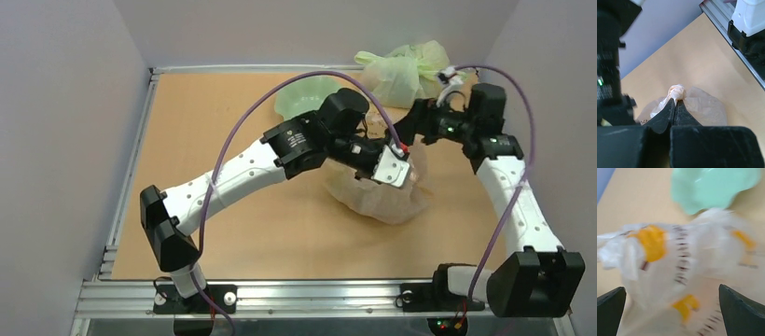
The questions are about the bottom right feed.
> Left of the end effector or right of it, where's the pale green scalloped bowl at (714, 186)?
For the pale green scalloped bowl at (714, 186), it's right.
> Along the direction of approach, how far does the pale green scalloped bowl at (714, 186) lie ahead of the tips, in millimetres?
About 365 mm.
